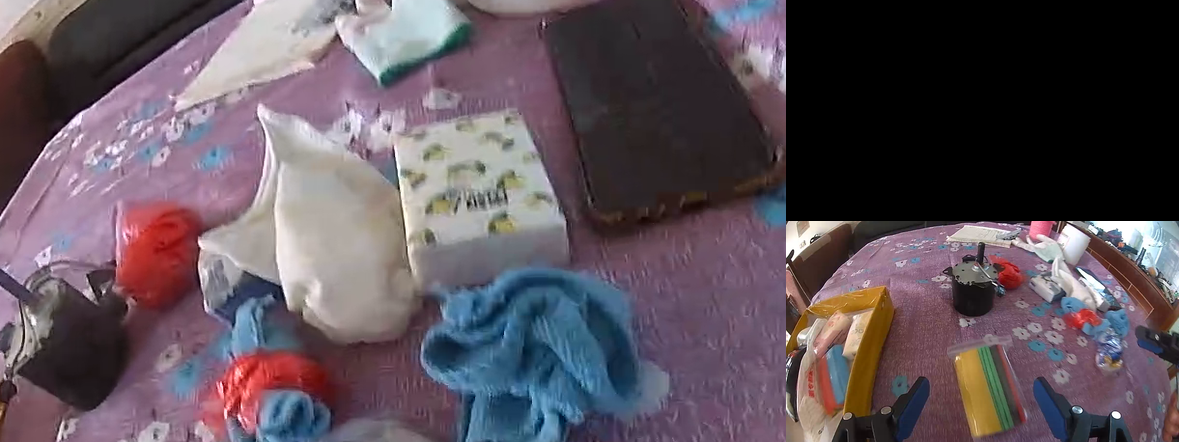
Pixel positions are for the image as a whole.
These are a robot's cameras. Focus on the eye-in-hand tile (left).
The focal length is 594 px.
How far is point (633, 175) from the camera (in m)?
0.21
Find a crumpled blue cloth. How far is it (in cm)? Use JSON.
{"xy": [532, 361], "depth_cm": 15.6}
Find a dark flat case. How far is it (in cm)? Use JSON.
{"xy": [659, 121], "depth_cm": 21.7}
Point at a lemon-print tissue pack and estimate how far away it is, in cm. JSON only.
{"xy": [477, 195], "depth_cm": 20.4}
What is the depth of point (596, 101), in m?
0.24
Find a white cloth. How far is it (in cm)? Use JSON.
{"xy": [331, 235], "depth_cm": 22.0}
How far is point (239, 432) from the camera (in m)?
0.20
